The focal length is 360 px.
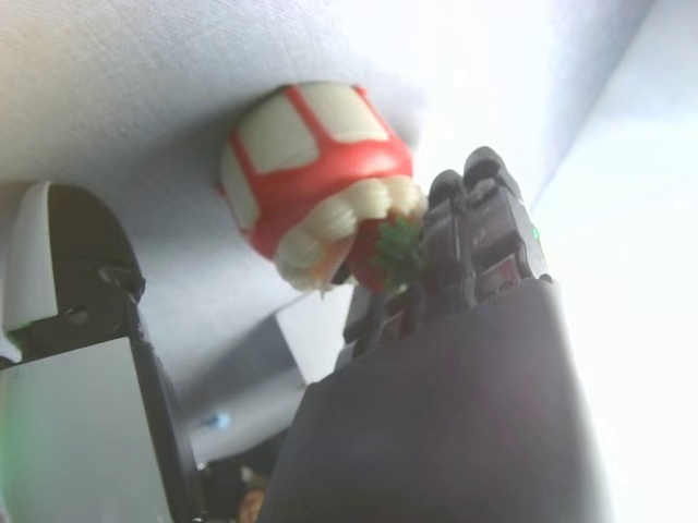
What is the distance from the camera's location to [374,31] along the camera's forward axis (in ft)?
0.37

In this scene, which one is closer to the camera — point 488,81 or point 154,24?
point 154,24

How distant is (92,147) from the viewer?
9.9cm

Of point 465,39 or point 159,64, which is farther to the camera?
point 465,39

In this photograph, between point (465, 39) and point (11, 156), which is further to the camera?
point (465, 39)

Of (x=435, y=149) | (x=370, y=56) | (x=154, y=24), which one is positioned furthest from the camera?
(x=435, y=149)

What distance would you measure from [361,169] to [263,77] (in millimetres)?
41

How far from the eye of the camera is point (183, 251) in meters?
0.15

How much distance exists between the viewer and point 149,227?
0.13m

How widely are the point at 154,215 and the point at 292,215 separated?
60mm

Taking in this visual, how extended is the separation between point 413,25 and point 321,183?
0.216 feet

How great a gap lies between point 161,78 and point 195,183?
3.9cm

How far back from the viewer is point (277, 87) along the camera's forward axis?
112mm

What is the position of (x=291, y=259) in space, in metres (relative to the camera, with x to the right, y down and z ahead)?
(-0.025, -0.006, 0.108)

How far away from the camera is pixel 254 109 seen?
112 mm

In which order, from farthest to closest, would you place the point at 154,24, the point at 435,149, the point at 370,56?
the point at 435,149 → the point at 370,56 → the point at 154,24

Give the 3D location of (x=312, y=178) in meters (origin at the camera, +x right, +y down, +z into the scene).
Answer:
(-0.017, -0.028, 0.101)

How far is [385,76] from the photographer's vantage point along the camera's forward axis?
0.429ft

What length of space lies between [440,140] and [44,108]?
0.495 ft

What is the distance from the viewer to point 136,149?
10.6 cm

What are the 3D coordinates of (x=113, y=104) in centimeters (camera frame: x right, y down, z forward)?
(-6.8, -4.6, 9.3)

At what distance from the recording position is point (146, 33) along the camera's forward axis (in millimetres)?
84

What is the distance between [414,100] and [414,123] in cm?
1.3
